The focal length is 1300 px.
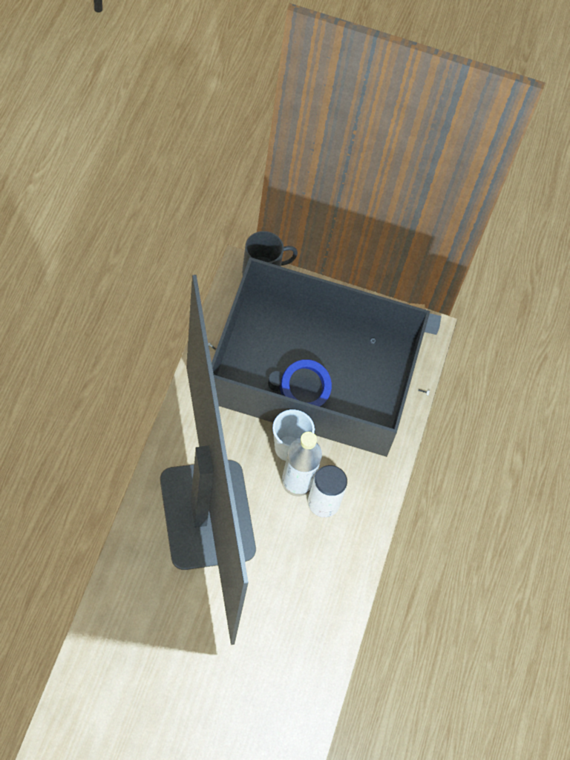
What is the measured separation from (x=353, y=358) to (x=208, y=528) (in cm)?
50.4

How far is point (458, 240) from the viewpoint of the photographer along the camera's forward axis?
3.238m

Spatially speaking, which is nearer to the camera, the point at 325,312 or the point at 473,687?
the point at 325,312

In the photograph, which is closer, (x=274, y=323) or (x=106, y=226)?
(x=274, y=323)

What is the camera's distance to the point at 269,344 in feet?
9.217

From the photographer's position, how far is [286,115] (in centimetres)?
303.4

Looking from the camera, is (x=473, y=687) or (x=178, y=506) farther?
(x=473, y=687)

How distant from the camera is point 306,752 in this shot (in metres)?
2.423

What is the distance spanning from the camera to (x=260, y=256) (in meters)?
2.909

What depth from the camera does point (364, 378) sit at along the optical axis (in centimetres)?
279.5

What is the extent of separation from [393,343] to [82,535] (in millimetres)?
1052

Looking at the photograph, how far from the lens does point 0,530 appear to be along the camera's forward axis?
3364mm

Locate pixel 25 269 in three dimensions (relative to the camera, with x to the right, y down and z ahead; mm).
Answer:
(-743, -318, 3728)

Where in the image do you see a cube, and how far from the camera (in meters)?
[433, 323], 2.840 meters

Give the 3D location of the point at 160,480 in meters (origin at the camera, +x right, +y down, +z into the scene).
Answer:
(-0.252, 0.204, 2.634)

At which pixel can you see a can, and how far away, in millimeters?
(327, 490), 2536 millimeters

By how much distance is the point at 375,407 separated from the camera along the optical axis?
9.068 feet

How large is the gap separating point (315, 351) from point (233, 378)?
0.190 metres

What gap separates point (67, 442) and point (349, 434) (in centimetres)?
108.8
